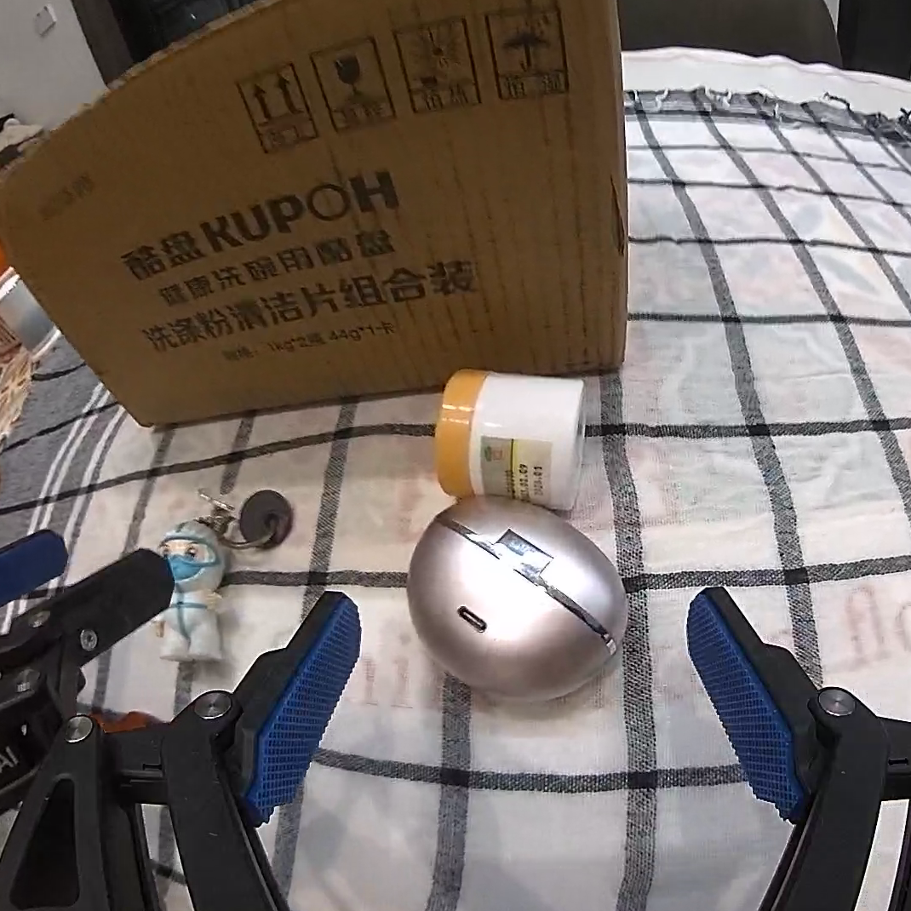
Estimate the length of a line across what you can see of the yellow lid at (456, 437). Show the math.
Real size ≈ 3.7 cm
Edges: (450, 495), (465, 370)
Size in pixels = √((465 - 450)² + (495 - 370)²) = 126 px
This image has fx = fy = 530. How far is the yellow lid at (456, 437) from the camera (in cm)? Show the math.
Distance from the camera = focal length · real size / size in pixels = 530 · 3.7 / 126 = 15.6 cm
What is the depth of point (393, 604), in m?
0.158
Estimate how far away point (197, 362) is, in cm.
17.8
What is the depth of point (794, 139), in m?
0.303
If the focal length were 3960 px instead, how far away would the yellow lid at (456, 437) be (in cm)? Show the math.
Distance from the camera = focal length · real size / size in pixels = 3960 · 3.7 / 126 = 116.3 cm
